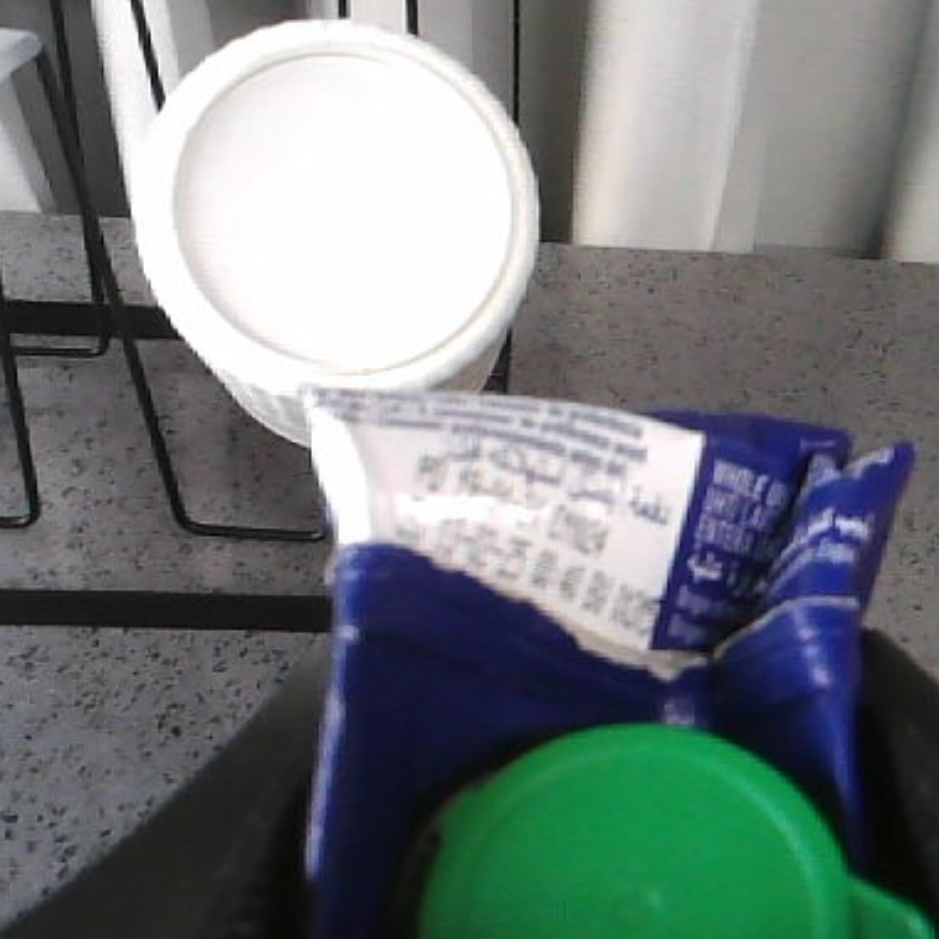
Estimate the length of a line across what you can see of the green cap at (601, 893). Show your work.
True span: about 3.1 cm
Endpoints: (426, 893), (883, 893)
Apparent span = 883 - 426 = 457 px
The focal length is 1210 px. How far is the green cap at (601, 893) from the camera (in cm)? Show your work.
Depth = focal length * true span / apparent span = 1210 * 3.1 / 457 = 8.2 cm
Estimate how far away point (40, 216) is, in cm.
46.8
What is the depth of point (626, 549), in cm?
9.7
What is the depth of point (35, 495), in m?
0.346
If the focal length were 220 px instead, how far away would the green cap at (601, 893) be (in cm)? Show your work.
Depth = focal length * true span / apparent span = 220 * 3.1 / 457 = 1.5 cm
